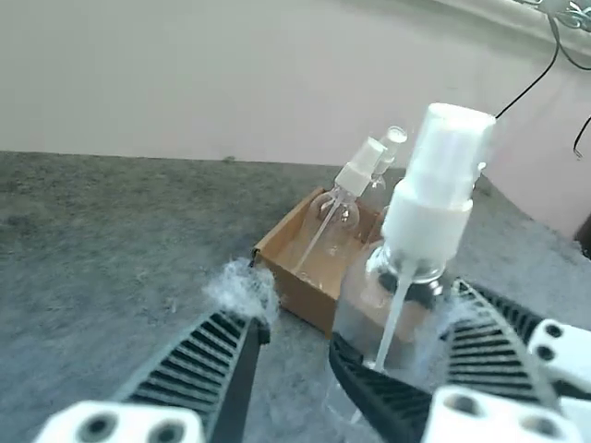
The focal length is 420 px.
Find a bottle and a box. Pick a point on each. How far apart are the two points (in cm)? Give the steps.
Bottle: pixel (327, 231), depth: about 32.9 cm
Box: pixel (312, 304), depth: about 33.0 cm
Difference in the image plane: about 5.9 cm
Depth difference = 33.0 - 32.9 = 0.1 cm
Total distance = sqrt(difference in the image plane^2 + depth difference^2) = sqrt(5.9^2 + 0.1^2) = 5.9 cm
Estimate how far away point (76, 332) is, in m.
0.279
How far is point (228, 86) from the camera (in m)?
0.464
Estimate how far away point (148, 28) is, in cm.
39.7
